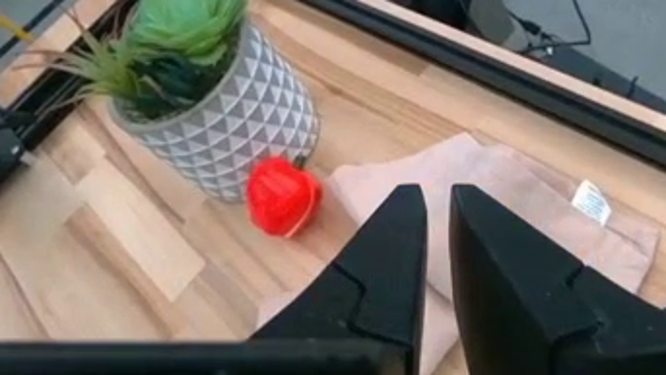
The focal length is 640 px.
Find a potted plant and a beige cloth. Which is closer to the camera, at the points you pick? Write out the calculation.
Potted plant: at (214, 105), depth ≈ 46.4 cm
Beige cloth: at (614, 245), depth ≈ 40.5 cm
Comparison: 40.5 < 46.4
Answer: beige cloth
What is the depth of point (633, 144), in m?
0.448
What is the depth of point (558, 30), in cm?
161.8
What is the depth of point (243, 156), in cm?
50.2
